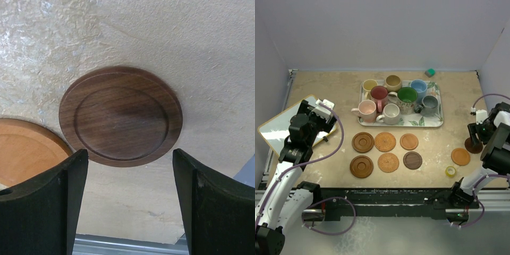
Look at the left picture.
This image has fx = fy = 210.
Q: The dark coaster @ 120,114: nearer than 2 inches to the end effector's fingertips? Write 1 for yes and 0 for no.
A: 1
